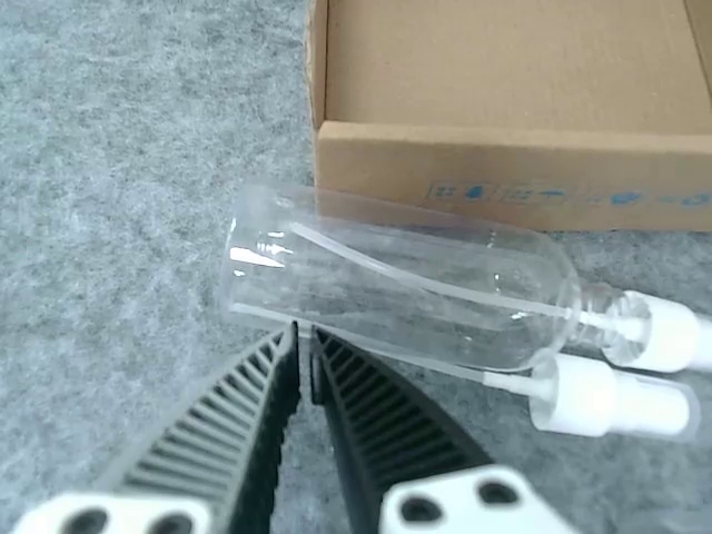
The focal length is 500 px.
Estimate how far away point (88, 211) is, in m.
0.170
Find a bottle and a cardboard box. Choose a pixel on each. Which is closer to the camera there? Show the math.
Bottle: at (412, 283), depth: about 14.9 cm
Cardboard box: at (535, 114), depth: about 18.8 cm
Comparison: 14.9 < 18.8
Closer to the camera: bottle
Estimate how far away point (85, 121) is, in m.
0.182
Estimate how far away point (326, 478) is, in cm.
14.3
